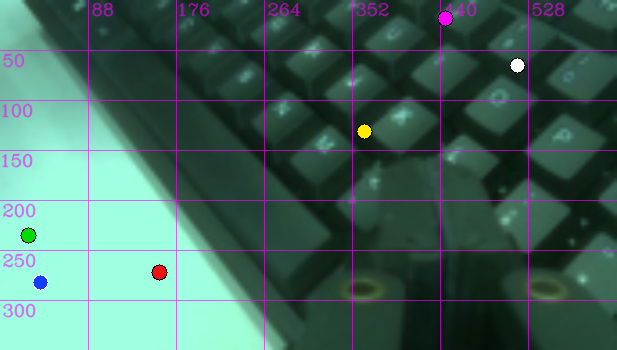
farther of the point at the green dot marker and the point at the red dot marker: point at the green dot marker
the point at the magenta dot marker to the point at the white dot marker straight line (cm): 2.7
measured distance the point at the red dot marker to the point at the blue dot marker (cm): 3.9
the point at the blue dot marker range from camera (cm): 17.0
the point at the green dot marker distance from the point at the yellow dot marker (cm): 11.6
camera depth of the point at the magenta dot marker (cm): 14.5
